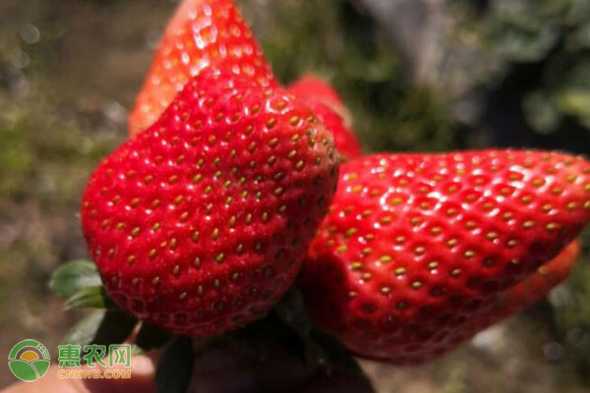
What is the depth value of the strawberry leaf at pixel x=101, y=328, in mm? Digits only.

224

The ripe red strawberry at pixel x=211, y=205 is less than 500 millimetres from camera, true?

yes

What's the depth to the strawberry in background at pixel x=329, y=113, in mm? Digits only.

245

